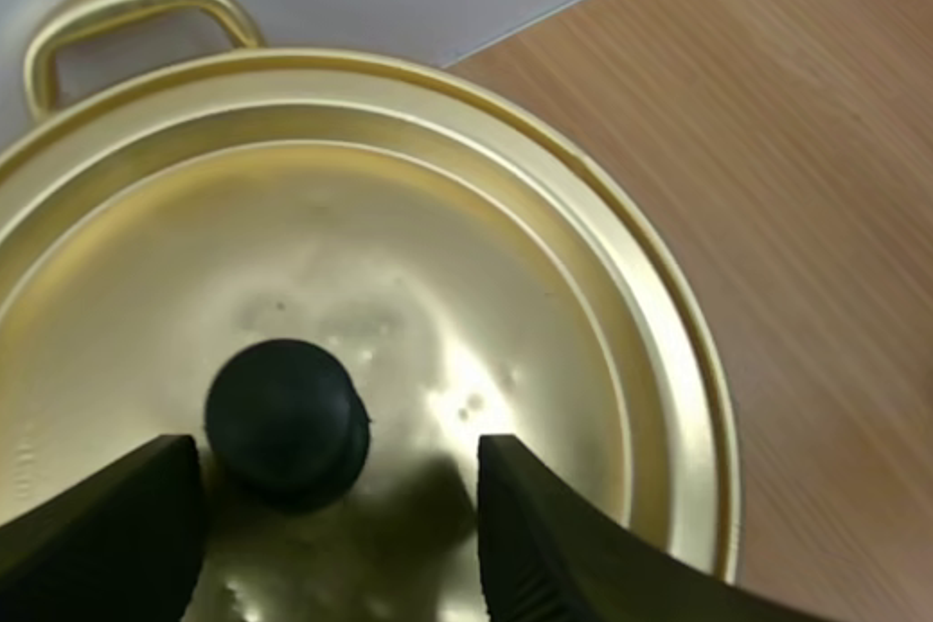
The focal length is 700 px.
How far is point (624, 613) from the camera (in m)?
0.061
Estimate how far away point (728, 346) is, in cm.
21.5
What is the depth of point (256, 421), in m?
0.101
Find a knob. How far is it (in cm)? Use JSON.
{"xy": [288, 417], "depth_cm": 10.2}
